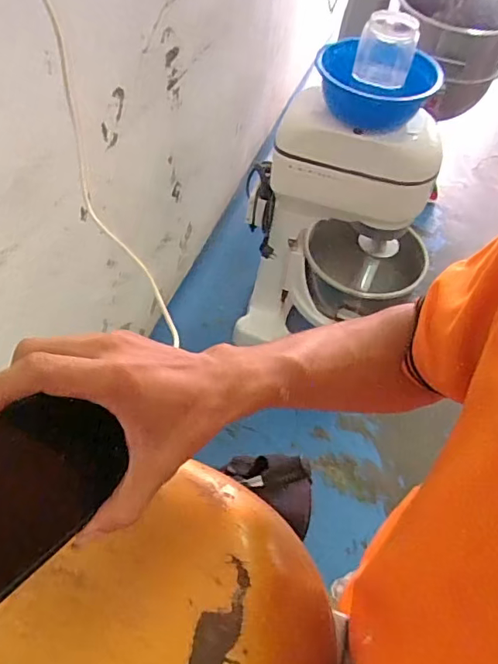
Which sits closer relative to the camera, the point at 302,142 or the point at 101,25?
the point at 101,25

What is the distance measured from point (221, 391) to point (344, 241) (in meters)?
1.39

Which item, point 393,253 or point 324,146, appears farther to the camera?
point 393,253

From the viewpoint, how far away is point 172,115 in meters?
1.43

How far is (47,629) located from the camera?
1.102ft

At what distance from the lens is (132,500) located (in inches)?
11.31

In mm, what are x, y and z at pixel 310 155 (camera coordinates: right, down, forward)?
(154, -445, 1284)

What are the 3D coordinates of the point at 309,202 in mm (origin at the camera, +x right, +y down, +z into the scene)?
(162, -347, 1372)

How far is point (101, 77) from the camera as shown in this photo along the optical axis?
0.99 meters

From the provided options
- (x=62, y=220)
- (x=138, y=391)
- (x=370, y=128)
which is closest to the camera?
(x=138, y=391)

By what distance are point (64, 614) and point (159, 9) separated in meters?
1.18

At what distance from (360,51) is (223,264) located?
1006 millimetres

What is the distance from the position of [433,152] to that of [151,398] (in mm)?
1267

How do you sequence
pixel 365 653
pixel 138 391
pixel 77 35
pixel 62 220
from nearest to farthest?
pixel 138 391 < pixel 365 653 < pixel 77 35 < pixel 62 220

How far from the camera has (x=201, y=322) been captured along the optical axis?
200.9 cm

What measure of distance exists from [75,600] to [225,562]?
3.99 inches

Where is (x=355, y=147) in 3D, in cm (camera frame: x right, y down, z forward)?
(26.2, -45.3, 125.1)

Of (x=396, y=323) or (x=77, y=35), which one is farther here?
(x=77, y=35)

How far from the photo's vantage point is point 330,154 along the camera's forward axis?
1268 mm

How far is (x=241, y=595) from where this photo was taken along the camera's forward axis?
35.8 centimetres

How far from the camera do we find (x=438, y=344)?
362 millimetres

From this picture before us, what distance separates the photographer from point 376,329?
0.41 m

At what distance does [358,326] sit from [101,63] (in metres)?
0.84
